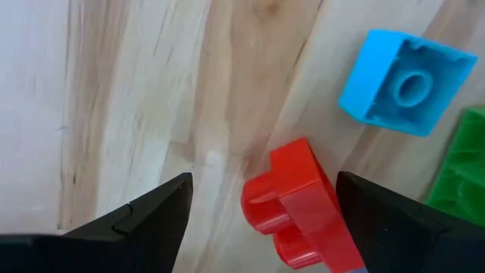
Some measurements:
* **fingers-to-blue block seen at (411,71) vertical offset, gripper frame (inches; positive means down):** -1.9
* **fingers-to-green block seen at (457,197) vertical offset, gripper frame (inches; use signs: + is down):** 0.7
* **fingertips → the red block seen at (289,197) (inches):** 0.7
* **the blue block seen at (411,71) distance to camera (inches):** 3.3
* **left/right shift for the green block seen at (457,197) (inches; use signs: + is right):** 4.0
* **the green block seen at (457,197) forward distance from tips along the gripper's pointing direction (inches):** 0.5
